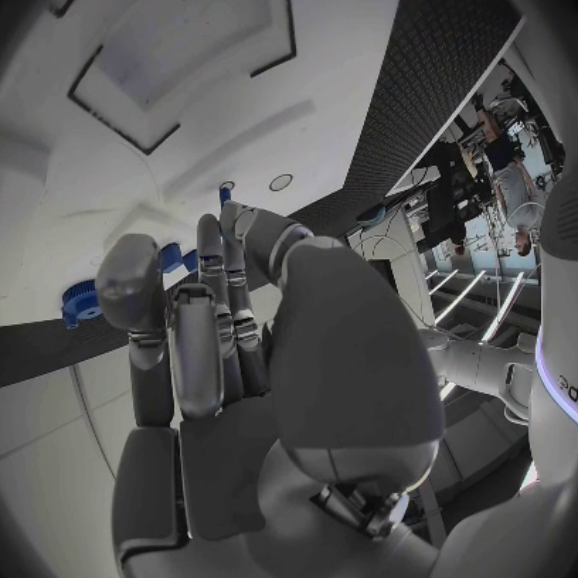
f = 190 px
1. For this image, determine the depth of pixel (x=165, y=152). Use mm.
79 mm
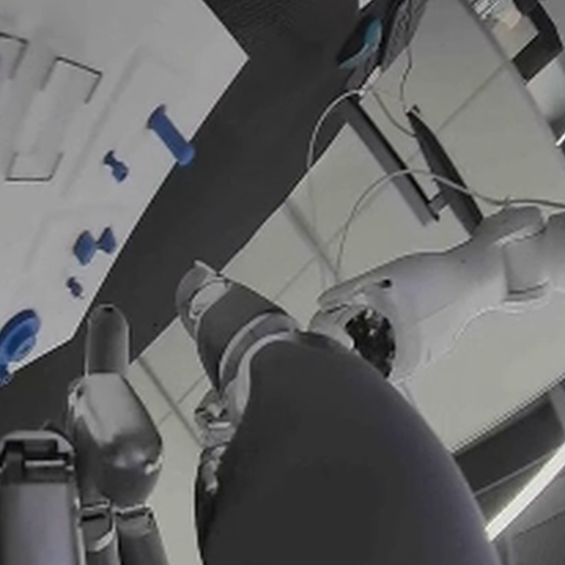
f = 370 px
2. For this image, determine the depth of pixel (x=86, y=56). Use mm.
194 mm
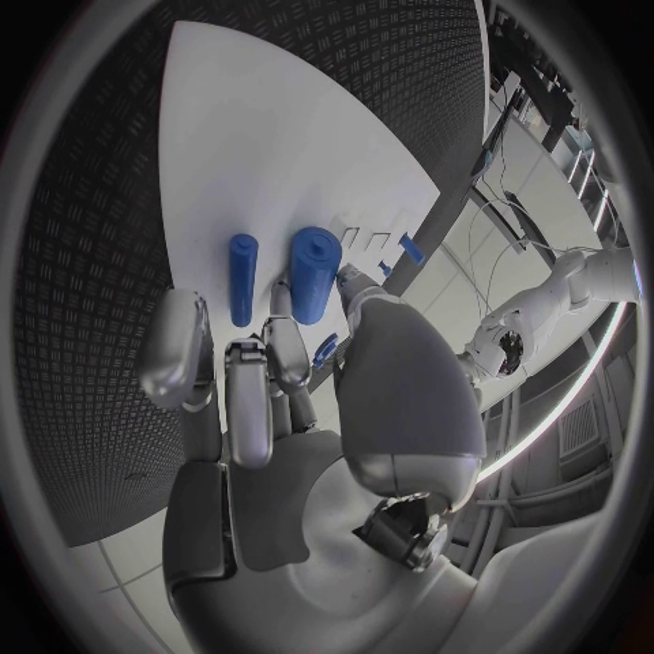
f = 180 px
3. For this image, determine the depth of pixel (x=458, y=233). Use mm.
1182 mm
